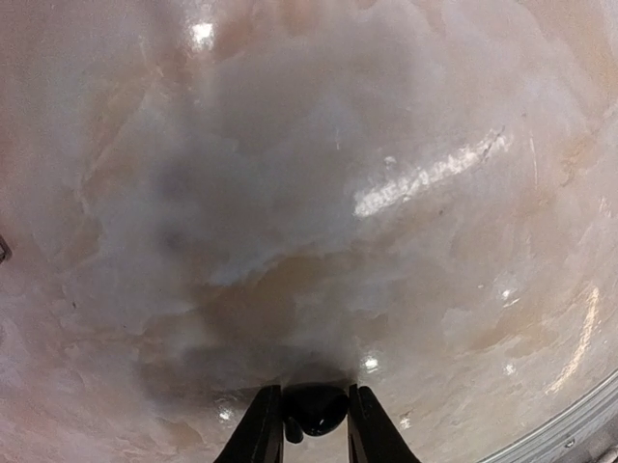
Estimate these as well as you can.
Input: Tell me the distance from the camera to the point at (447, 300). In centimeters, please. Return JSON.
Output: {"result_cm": 8.6}
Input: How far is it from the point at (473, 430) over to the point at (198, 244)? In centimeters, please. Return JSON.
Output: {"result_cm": 15.1}
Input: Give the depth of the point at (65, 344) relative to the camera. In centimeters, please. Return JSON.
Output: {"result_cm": 7.5}
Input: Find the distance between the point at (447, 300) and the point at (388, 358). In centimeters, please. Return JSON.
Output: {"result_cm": 2.4}
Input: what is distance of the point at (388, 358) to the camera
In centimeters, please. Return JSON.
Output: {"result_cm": 9.3}
